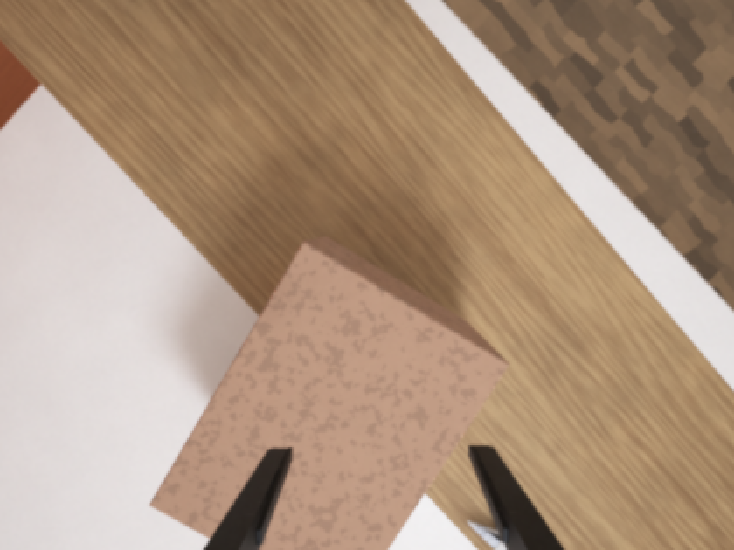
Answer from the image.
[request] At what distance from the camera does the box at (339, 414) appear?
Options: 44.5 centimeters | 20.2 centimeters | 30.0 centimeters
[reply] 20.2 centimeters
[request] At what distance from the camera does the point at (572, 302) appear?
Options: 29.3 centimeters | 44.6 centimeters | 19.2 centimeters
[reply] 29.3 centimeters
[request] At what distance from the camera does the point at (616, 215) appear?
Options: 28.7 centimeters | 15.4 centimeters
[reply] 28.7 centimeters
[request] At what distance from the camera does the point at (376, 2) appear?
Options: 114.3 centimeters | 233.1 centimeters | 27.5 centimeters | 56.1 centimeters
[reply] 27.5 centimeters
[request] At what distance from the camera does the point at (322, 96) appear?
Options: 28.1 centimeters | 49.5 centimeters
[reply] 28.1 centimeters
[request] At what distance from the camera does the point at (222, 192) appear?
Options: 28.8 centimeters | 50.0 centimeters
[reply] 28.8 centimeters
